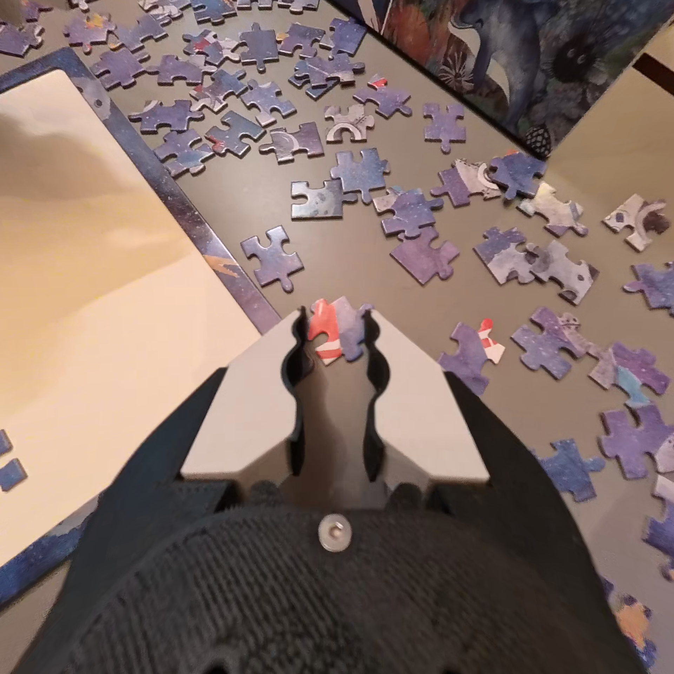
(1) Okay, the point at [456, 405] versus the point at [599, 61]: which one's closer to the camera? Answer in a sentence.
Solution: When the point at [456, 405] and the point at [599, 61] are compared by distance to the camera, the closer is the point at [456, 405].
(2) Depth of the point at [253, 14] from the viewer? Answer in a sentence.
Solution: The point at [253, 14] appears at a camera distance of 220 millimetres.
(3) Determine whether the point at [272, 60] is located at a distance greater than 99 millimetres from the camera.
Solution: yes
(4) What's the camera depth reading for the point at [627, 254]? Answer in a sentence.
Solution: The point at [627, 254] is at a depth of 166 millimetres.
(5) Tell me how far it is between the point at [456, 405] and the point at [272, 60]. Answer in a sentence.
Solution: The point at [272, 60] lies at a distance from the point at [456, 405] of about 268 millimetres.
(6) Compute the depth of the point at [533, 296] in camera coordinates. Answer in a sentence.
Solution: The depth of the point at [533, 296] is 160 millimetres.
